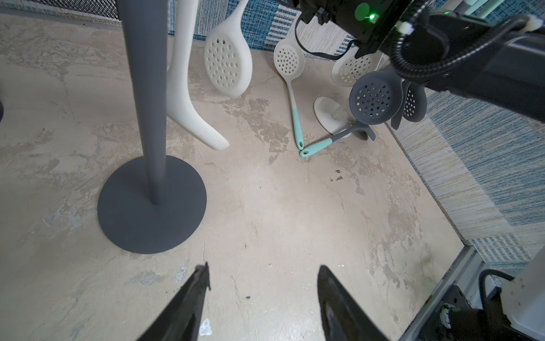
Which way should I jog the tool to line it up with the mint-green handle at (x=318, y=146), left or right?
Options: left | right
right

What is the projected distance from the fingertips to the mint-green handle at (x=318, y=146) along the approach direction?
Options: 224 millimetres | 618 millimetres | 372 millimetres
372 millimetres

